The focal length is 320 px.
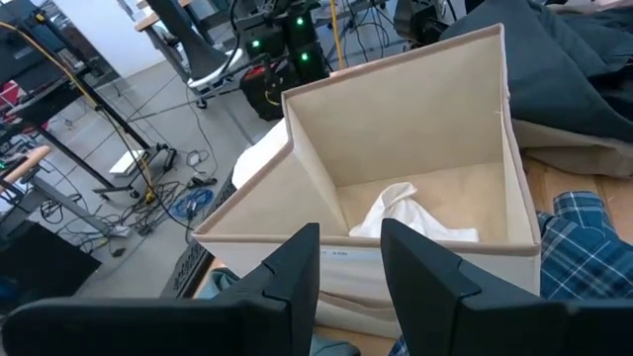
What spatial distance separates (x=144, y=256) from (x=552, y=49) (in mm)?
2337

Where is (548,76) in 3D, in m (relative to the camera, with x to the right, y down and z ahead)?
(0.288, -0.131, 0.398)

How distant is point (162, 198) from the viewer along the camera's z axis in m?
2.550

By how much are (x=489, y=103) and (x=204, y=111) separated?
3.485 metres

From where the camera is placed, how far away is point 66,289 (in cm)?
227.4

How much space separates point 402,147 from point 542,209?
200mm

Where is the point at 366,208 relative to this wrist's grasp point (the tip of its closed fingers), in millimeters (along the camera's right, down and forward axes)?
(66, 25, 404)

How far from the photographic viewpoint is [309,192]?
1.358ft

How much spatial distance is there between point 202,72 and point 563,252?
2016mm

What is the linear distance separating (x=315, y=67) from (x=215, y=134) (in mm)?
2590

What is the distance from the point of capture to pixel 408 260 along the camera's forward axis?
0.270ft

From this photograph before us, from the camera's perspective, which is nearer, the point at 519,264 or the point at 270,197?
the point at 519,264

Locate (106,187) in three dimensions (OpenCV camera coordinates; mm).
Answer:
(-1885, 58, 2812)

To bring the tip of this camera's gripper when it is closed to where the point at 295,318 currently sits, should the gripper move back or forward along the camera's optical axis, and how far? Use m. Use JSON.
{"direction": "back", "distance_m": 0.040}

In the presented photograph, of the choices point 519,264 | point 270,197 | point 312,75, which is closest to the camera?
point 519,264

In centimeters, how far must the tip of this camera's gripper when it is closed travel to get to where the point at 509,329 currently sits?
6.5

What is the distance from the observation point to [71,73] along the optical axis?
7.437 feet

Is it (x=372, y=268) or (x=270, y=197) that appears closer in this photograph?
(x=372, y=268)

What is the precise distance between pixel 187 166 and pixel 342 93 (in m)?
2.578

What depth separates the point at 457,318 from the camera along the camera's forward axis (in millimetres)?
61

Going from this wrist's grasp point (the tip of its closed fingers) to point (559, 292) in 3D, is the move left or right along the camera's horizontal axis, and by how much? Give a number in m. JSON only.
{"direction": "right", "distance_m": 0.217}

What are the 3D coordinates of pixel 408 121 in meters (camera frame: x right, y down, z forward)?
(0.129, -0.086, 0.458)

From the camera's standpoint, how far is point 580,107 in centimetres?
36.7

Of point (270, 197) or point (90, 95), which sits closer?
point (270, 197)

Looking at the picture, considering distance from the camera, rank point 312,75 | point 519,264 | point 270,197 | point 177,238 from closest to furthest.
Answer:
point 519,264 < point 270,197 < point 312,75 < point 177,238

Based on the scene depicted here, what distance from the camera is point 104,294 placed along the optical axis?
6.661ft

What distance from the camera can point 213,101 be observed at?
11.862 ft
